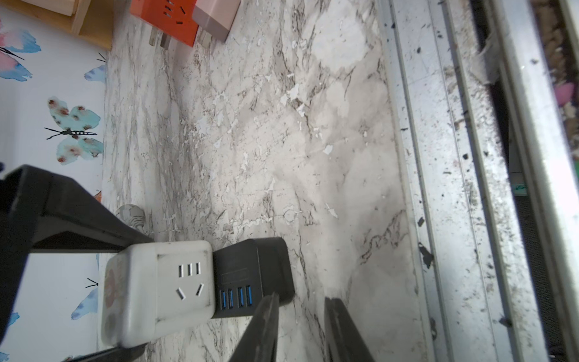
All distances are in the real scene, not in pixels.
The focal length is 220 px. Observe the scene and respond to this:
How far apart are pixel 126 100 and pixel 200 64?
30.6 centimetres

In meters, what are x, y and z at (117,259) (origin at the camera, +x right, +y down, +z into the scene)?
(-0.114, 0.049, 0.150)

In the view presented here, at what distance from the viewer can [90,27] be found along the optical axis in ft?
1.821

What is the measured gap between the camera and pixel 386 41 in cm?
14.0

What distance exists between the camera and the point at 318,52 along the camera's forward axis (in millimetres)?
174

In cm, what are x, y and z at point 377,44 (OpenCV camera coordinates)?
(5.9, -8.5, 14.4)

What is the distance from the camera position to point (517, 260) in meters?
0.100

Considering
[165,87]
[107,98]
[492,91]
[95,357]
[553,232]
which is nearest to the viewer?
[553,232]

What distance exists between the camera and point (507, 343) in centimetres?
10.1

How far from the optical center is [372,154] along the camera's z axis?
0.458 feet

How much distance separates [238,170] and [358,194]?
0.423 ft

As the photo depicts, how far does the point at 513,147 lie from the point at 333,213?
102 mm

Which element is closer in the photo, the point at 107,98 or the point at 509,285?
the point at 509,285

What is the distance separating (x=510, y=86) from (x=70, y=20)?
773 millimetres

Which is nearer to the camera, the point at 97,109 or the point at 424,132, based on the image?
the point at 424,132

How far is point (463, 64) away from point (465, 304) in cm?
12.1

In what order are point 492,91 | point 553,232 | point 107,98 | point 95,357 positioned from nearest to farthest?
point 553,232
point 492,91
point 95,357
point 107,98

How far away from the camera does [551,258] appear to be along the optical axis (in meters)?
0.090

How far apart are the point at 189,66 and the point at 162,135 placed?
0.108m

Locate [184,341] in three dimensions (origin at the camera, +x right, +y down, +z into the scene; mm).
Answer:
(-128, 184, 271)

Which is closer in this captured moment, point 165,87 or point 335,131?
point 335,131

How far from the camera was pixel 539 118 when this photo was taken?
9.0 centimetres

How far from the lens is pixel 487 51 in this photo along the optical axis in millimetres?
108
